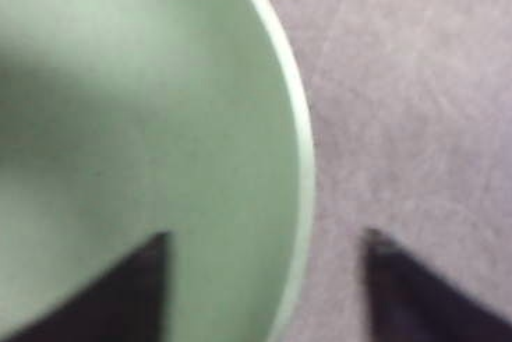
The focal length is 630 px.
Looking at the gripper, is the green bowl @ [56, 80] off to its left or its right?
left
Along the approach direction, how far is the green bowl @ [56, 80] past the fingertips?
0.09 m
